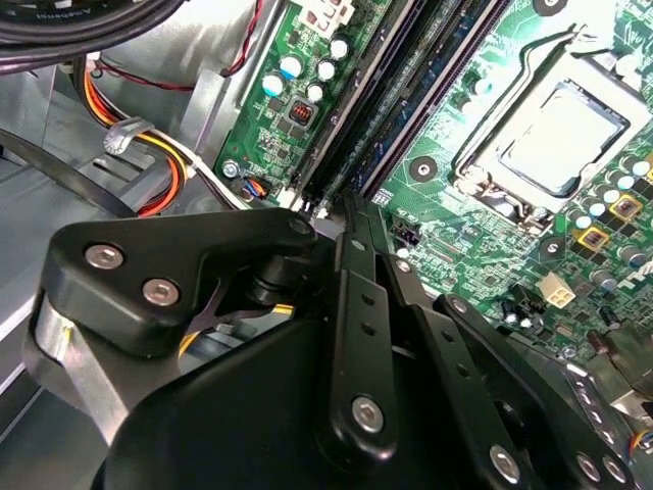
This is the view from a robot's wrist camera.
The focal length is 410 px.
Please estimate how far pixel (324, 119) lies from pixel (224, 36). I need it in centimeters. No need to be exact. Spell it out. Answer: six centimetres
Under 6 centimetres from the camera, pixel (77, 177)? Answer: no
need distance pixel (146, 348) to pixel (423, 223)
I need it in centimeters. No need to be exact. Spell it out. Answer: fourteen centimetres
